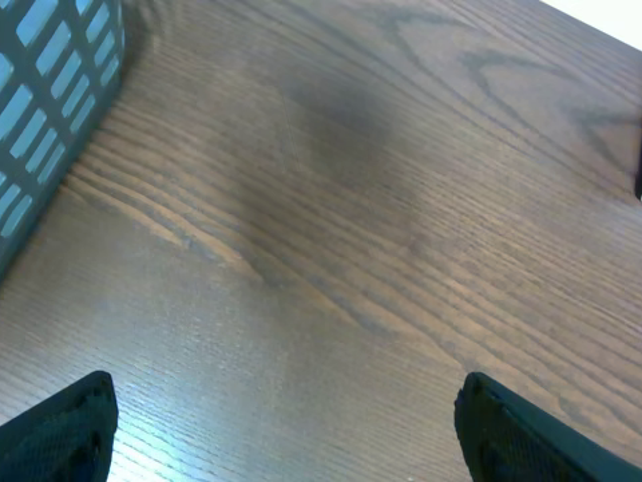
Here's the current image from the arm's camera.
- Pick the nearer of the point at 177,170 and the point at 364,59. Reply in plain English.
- Out of the point at 177,170 and the point at 364,59, closest to the camera is the point at 177,170.
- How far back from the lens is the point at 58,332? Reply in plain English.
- The camera is separated from the point at 58,332 by 27.0 cm.
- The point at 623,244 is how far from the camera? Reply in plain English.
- Along the camera's viewing axis, the point at 623,244 is 38.6 cm out.
